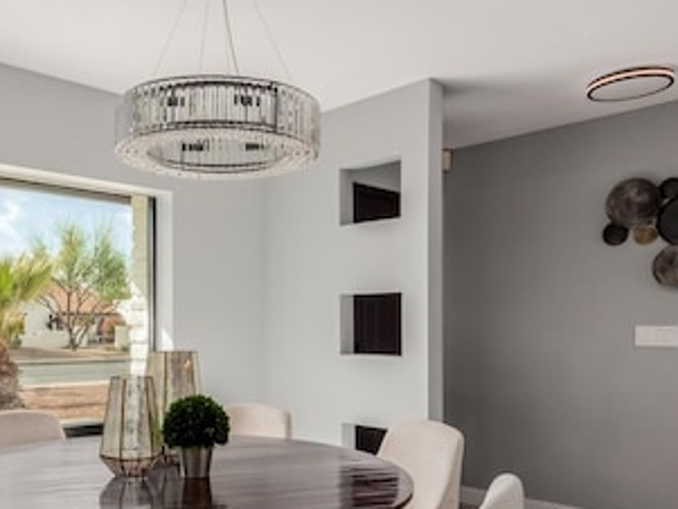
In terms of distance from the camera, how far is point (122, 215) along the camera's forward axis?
3983 mm

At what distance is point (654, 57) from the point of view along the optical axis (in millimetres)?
3696

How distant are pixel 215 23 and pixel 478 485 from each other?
11.5ft

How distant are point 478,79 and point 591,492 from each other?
2539mm

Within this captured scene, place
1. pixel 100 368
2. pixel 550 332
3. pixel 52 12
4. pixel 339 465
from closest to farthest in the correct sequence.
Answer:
1. pixel 339 465
2. pixel 52 12
3. pixel 100 368
4. pixel 550 332

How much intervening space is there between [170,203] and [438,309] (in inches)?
63.6

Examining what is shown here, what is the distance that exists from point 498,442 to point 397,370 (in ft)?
4.68

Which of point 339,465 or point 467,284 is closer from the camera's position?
point 339,465

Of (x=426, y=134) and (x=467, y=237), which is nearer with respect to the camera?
(x=426, y=134)

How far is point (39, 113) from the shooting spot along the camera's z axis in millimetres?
3391

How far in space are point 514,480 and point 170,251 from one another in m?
2.77

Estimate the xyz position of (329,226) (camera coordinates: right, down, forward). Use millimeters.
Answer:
(-75, -155, 4222)

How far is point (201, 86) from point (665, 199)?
3.20 m

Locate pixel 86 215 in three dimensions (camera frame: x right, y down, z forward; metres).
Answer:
(-1.43, -0.23, 3.80)

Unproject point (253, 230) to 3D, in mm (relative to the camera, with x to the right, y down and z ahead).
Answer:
(-560, -145, 4465)

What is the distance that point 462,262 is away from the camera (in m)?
5.13

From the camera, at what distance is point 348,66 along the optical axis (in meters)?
3.59

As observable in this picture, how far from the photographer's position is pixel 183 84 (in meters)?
2.05

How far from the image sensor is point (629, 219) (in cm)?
443

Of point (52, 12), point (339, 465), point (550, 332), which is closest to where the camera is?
point (339, 465)

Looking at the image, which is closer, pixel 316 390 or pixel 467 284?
pixel 316 390

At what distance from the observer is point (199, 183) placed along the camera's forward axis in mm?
4148

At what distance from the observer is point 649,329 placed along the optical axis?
436 cm
